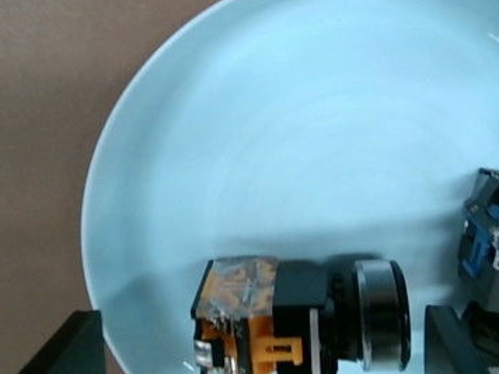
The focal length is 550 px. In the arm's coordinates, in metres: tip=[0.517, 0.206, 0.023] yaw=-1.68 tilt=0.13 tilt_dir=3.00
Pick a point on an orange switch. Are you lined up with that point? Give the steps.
Orange switch: pixel (285, 325)
Going straight down, the gripper lands at: (267, 319)
Offset right in the picture ≈ 0.005 m
Offset up in the picture ≈ -0.001 m
Picture right, in the arm's axes = (cos(yaw), sin(yaw)) = (cos(-1.68), sin(-1.68)) = (-0.109, -0.994)
Picture up, in the arm's axes = (-sin(yaw), cos(yaw)) = (0.994, -0.109)
Move = offset right × picture right + offset up × picture up = 0.005 × (-0.109, -0.994) + (-0.001) × (0.994, -0.109) = (-0.002, -0.005) m
New position = tip + move = (0.517, 0.206) + (-0.002, -0.005) = (0.515, 0.201) m
Length of the move = √((-0.002)² + (-0.005)²) = 0.005 m
Lined up (within 0.02 m)? 0.005 < 0.02, so yes
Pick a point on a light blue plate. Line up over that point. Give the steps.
Light blue plate: pixel (339, 94)
Going straight down, the gripper lands at: (267, 319)
Offset right in the picture ≈ 0.024 m
Offset up in the picture ≈ 0.062 m
Picture right, in the arm's axes = (cos(yaw), sin(yaw)) = (cos(-1.68), sin(-1.68)) = (-0.109, -0.994)
Picture up, in the arm's axes = (-sin(yaw), cos(yaw)) = (0.994, -0.109)
Move = offset right × picture right + offset up × picture up = 0.024 × (-0.109, -0.994) + 0.062 × (0.994, -0.109) = (0.059, -0.031) m
New position = tip + move = (0.517, 0.206) + (0.059, -0.031) = (0.576, 0.175) m
Length of the move = √(0.059² + (-0.031)²) = 0.067 m
Lined up to begin with (within 0.02 m)? 0.067 ≥ 0.02, so no
